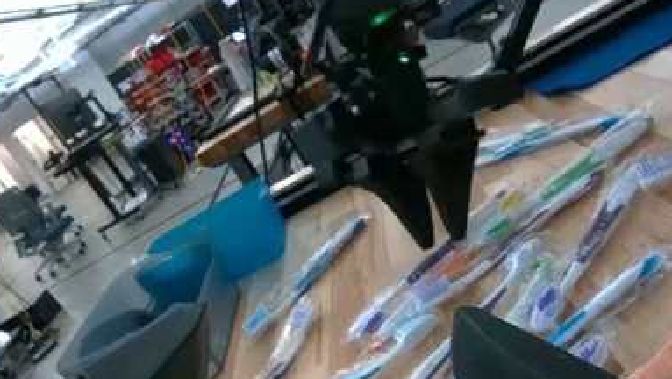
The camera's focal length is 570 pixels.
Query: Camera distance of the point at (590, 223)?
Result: Approx. 0.375 m
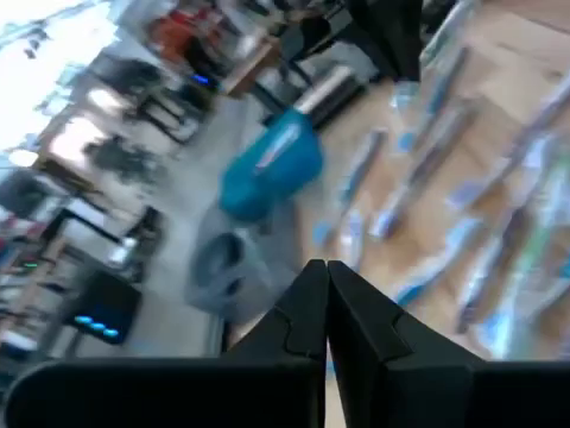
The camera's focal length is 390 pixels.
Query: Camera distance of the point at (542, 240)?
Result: Approx. 0.265 m
